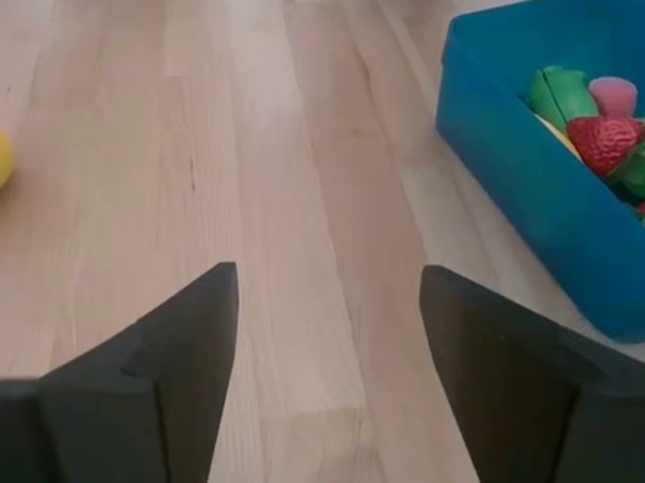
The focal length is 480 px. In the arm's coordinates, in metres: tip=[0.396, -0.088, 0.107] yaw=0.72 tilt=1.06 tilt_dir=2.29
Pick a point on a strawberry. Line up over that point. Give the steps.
Strawberry: at (604, 134)
Spot straight below the gripper: (303, 441)
Error right in the picture ~ 0.153 m
Error up in the picture ~ 0.130 m
Picture right, in the arm's axes = (cos(yaw), sin(yaw)) = (cos(0.72), sin(0.72)) = (0.752, 0.659)
Picture up, in the arm's axes = (-sin(yaw), cos(yaw)) = (-0.659, 0.752)
Move = error right * picture right + error up * picture up = 0.153 * (0.752, 0.659) + 0.130 * (-0.659, 0.752) = (0.029, 0.199) m
Target = tip + move = (0.396, -0.088) + (0.029, 0.199) = (0.425, 0.111) m
Distance to move = sqrt(0.029**2 + 0.199**2) = 0.201 m
Lined up already (within 0.02 m)? 0.201 >= 0.02, so no
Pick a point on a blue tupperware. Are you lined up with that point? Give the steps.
Blue tupperware: at (594, 29)
Spot straight below the gripper: (303, 441)
Error right in the picture ~ 0.186 m
Error up in the picture ~ 0.225 m
Picture right, in the arm's axes = (cos(yaw), sin(yaw)) = (cos(0.72), sin(0.72)) = (0.752, 0.659)
Picture up, in the arm's axes = (-sin(yaw), cos(yaw)) = (-0.659, 0.752)
Move = error right * picture right + error up * picture up = 0.186 * (0.752, 0.659) + 0.225 * (-0.659, 0.752) = (-0.008, 0.292) m
Target = tip + move = (0.396, -0.088) + (-0.008, 0.292) = (0.388, 0.204) m
Distance to move = sqrt((-0.008)**2 + 0.292**2) = 0.292 m
Lined up (within 0.02 m)? 0.292 >= 0.02, so no
